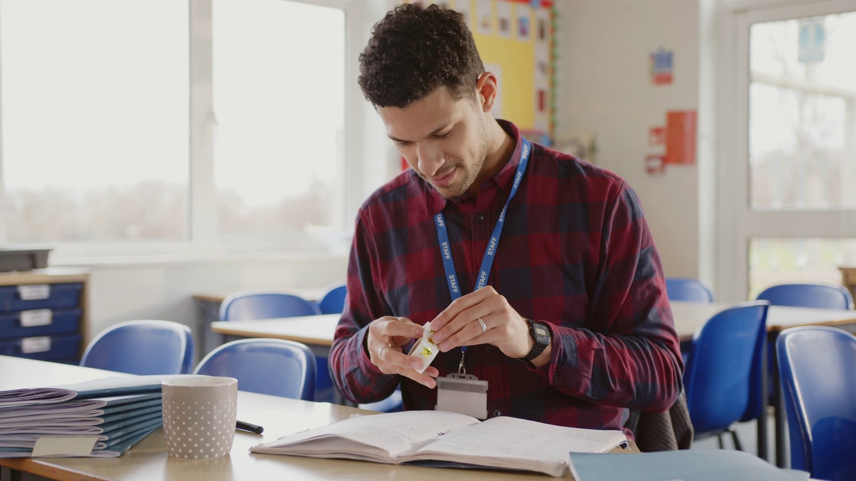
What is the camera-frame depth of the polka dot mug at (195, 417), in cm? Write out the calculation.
Opposite edges: (199, 375), (199, 459)
True size across the view ≈ 11.4 cm
Size in the image = 459 - 375 = 84 px
Focal length ≈ 850 px
Depth = focal length * true size / size in the image = 850 * 11.4 / 84 = 115.4 cm
